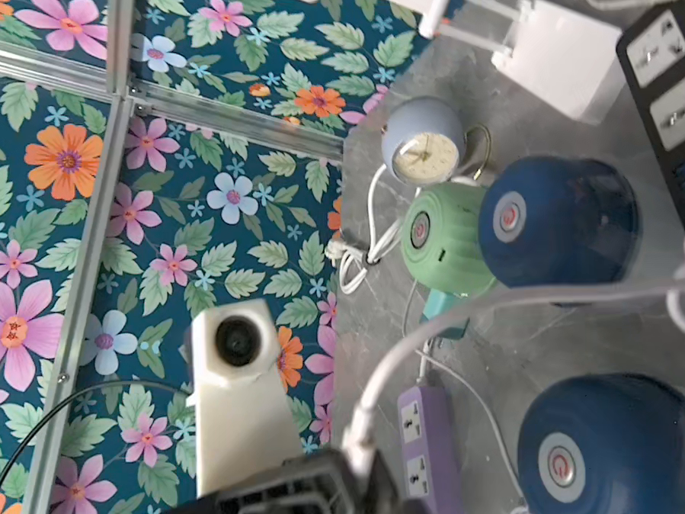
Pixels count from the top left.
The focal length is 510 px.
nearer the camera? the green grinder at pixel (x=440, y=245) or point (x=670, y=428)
point (x=670, y=428)
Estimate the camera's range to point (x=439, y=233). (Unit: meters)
0.390 meters
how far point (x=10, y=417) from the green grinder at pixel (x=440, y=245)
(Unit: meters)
0.658 meters
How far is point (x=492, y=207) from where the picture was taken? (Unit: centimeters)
33.2 centimeters
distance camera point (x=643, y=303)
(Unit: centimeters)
35.6 centimeters
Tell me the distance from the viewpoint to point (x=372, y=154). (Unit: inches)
32.6 inches
